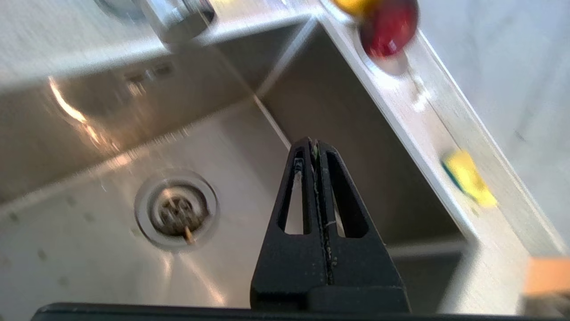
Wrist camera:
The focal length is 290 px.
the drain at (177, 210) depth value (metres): 0.390
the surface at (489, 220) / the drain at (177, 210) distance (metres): 0.455
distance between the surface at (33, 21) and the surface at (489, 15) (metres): 0.492
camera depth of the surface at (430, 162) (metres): 0.408
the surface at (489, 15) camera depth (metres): 0.374
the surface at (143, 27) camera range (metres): 0.250
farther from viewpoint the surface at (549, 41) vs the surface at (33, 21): surface at (549, 41)
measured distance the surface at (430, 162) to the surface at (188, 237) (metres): 0.353
